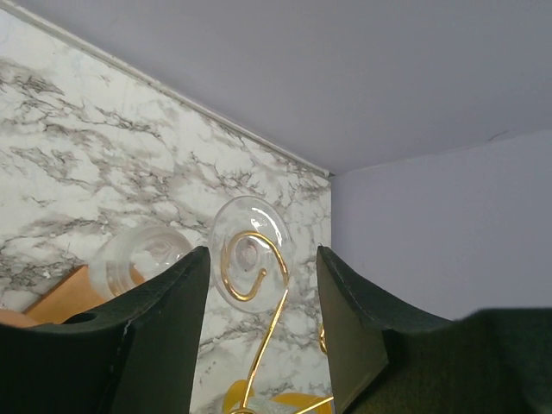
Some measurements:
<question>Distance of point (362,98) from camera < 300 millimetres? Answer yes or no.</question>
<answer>No</answer>
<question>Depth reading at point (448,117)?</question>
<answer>647 millimetres</answer>
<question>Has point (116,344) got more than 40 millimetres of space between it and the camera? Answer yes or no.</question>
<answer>Yes</answer>
